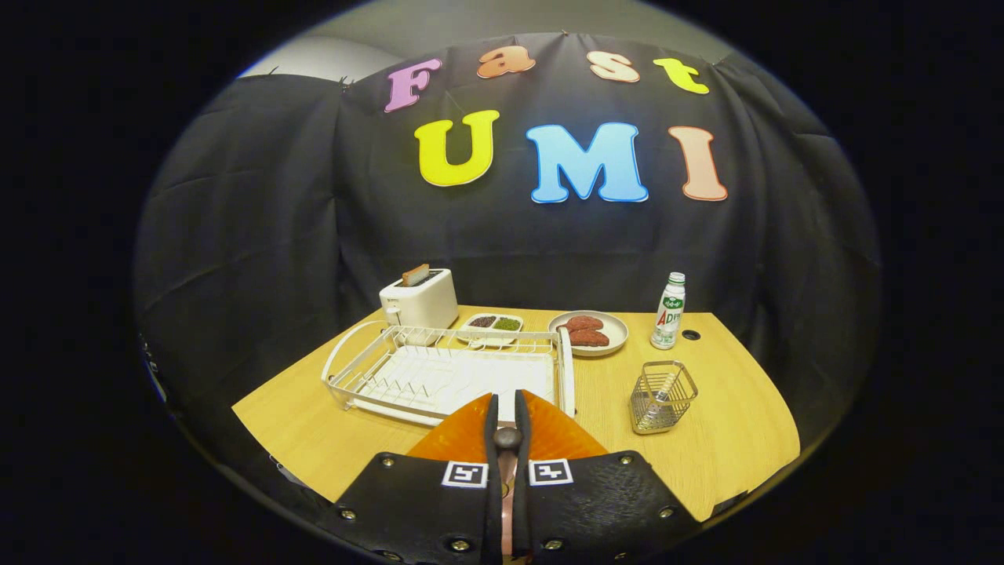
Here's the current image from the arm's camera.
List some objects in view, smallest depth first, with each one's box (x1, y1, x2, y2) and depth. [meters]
metal wire basket: [630, 360, 697, 434]; 0.339 m
white dish rack: [322, 326, 575, 426]; 0.472 m
white bottle: [650, 272, 686, 350]; 0.502 m
orange letter: [668, 126, 728, 201]; 0.552 m
brown meat piece: [569, 329, 609, 346]; 0.586 m
blue letter: [526, 122, 648, 203]; 0.603 m
white toaster: [379, 269, 459, 344]; 0.614 m
white plate: [548, 310, 628, 357]; 0.624 m
brown meat piece: [563, 315, 604, 334]; 0.659 m
yellow letter: [415, 110, 500, 186]; 0.736 m

